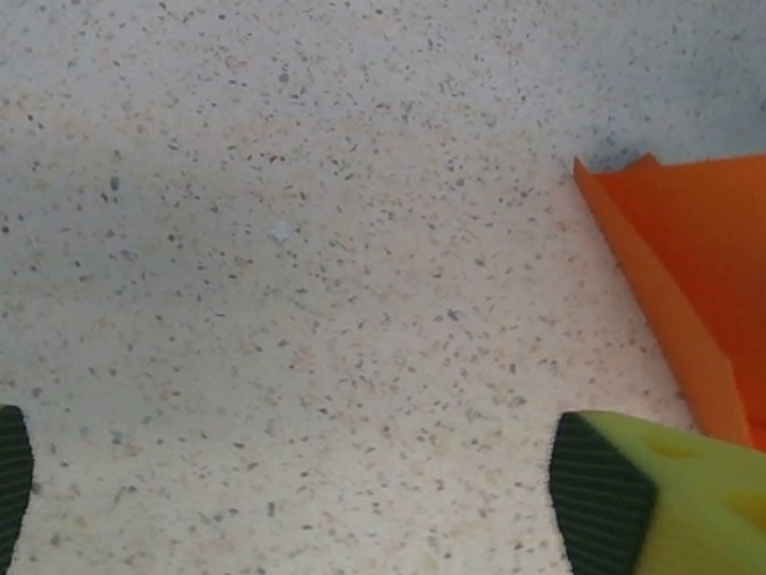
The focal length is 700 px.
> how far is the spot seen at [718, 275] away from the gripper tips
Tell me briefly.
23.0 cm from the fingertips.
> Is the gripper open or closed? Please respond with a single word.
Open
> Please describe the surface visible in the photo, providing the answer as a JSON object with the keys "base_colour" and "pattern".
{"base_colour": "off-white", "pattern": "speckled"}
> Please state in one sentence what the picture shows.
The picture shows a pale, speckled surface with part of an orange, angular object at the right edge, and the dark ribbed tips of a gripper, one of them attached to a yellow-green finger, near the bottom corners.
